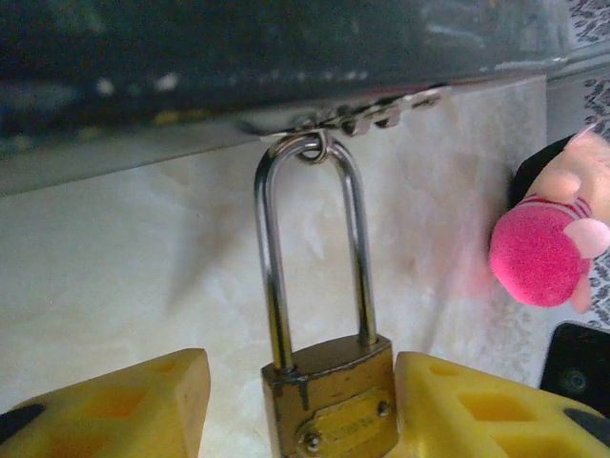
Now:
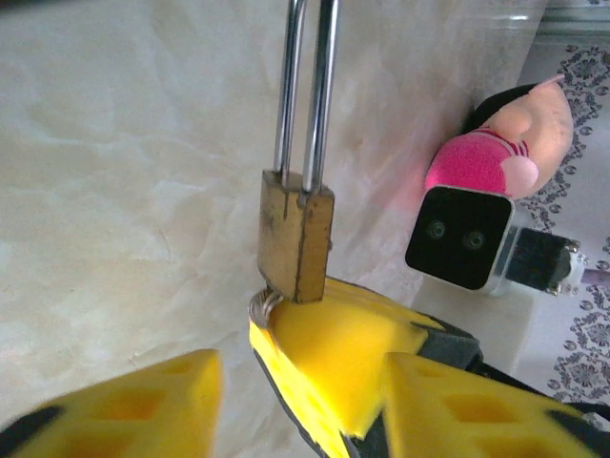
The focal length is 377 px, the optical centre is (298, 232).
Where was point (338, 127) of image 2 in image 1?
[389, 259]
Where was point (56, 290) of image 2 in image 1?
out of view
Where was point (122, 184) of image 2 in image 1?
[213, 402]
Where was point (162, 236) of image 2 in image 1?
[255, 433]
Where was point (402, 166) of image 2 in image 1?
[461, 261]
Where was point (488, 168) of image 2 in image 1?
[553, 239]
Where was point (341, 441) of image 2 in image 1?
out of view
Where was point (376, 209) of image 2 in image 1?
[449, 313]
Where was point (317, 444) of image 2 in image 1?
out of view
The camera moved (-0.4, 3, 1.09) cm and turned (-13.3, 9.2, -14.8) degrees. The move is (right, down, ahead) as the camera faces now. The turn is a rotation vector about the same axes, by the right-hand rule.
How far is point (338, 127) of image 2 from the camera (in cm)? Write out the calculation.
Match in image 1: (389, 259)
Lens distortion: small
Corrected for the turn = (389, 259) rotated by (13.3, -9.2, 14.8) degrees = (329, 186)
Disparity in y = 186 − 127 = 59 px
Pixels from centre = 186 − 232 = -46 px
Depth = (focal length × move down − pixels from centre × move ahead) ÷ disparity = (377 × 3 − (-46) × 1.09) ÷ 59 = (1131 − (-50.14)) ÷ 59 = 1181.14 ÷ 59 = 20.0 cm
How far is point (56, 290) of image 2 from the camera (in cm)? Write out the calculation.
Match in image 1: out of view, so can't triangulate
Depth by eye ≈ 10.7 cm
